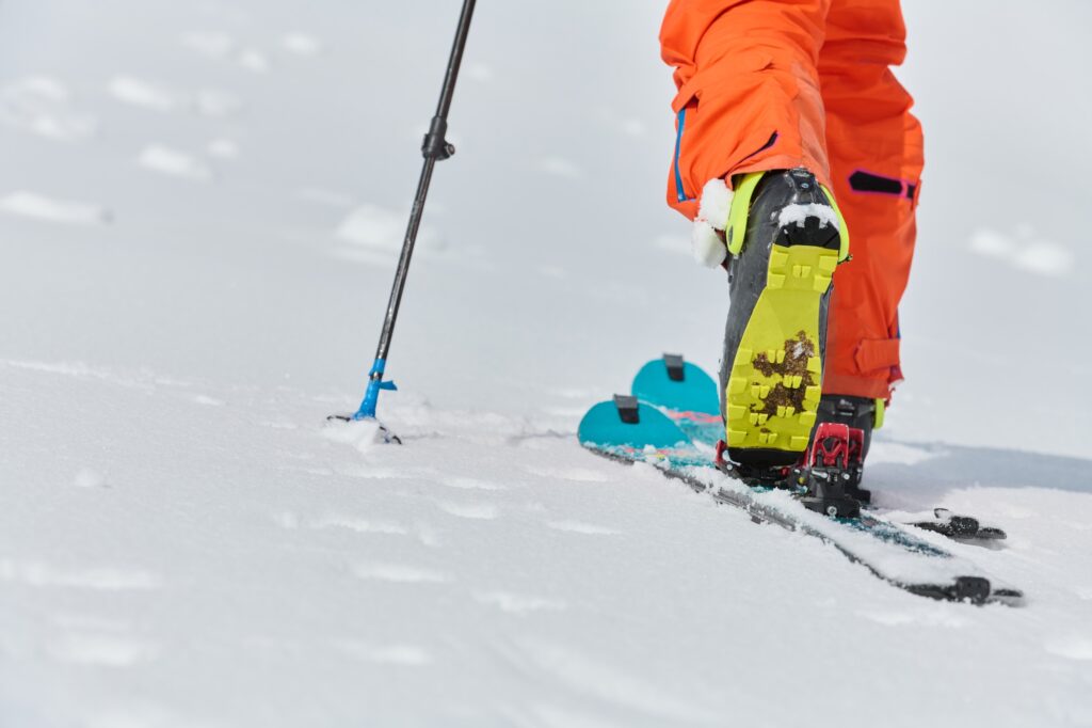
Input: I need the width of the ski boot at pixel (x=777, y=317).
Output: 9 centimetres, roughly.
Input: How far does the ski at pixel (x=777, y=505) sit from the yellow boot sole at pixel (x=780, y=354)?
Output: Roughly 14 centimetres.
